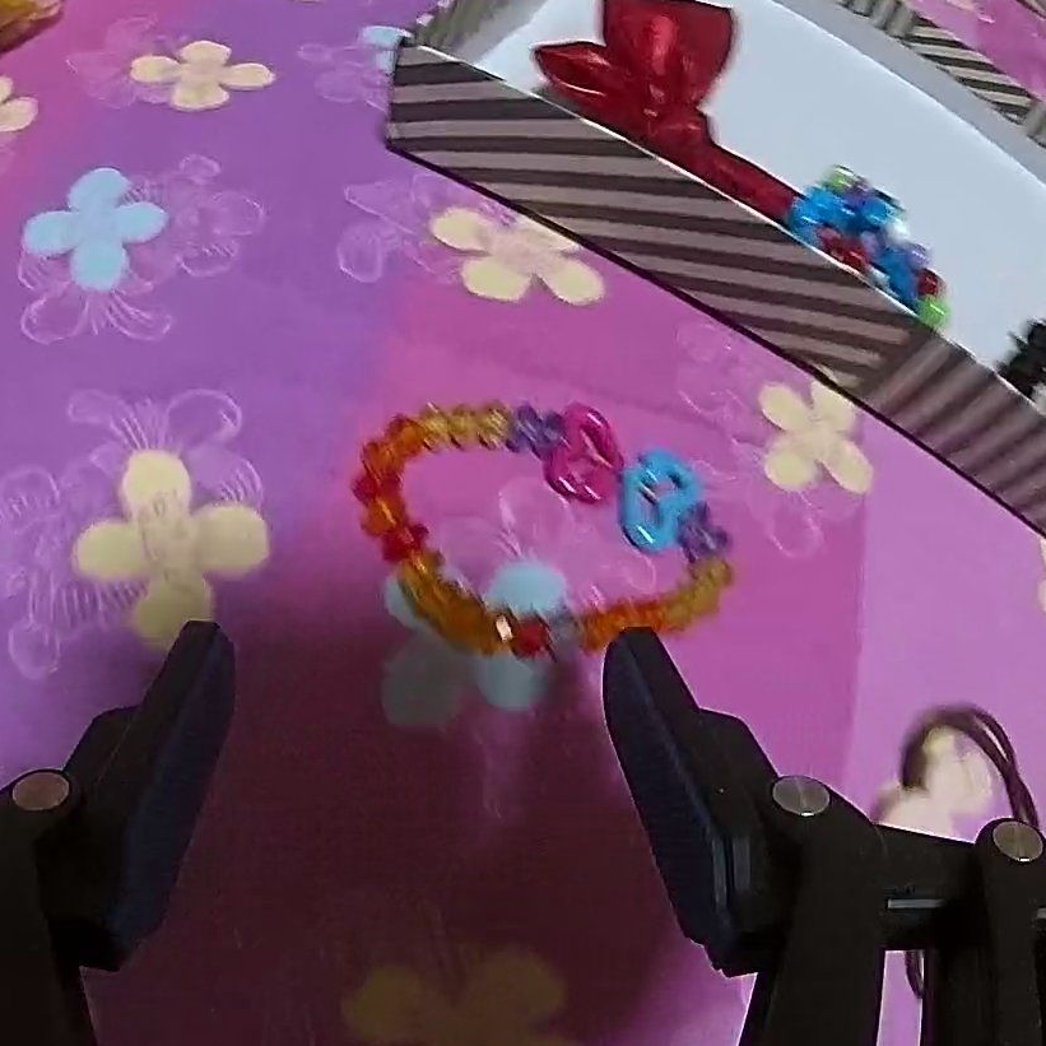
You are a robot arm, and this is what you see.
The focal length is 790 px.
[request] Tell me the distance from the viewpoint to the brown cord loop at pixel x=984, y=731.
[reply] 15.1 cm
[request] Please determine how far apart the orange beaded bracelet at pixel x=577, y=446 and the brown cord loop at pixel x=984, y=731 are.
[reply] 13.1 cm
